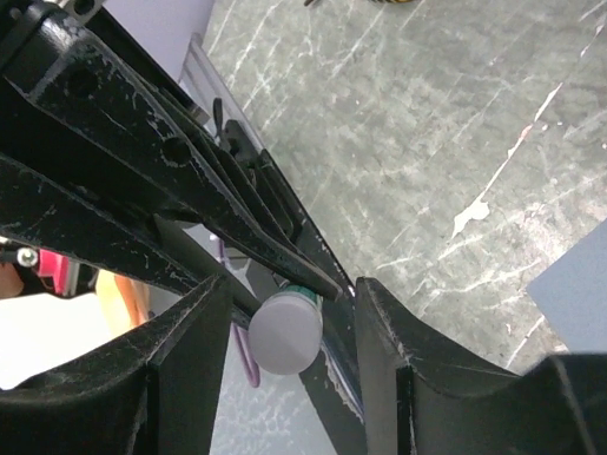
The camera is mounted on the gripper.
> ok so the surface at (309, 26) and the surface at (587, 200), which one is further away from the camera in this shot
Use a full sentence.
When the surface at (309, 26) and the surface at (587, 200) are compared by camera distance, the farther is the surface at (309, 26).
> Please verify whether the lens is less than 6.4 inches from the surface at (496, 125).
No.
> Could you estimate how far the surface at (341, 435) is from the camera? Use a full sentence.
The estimated depth of the surface at (341, 435) from the camera is 17.2 inches.
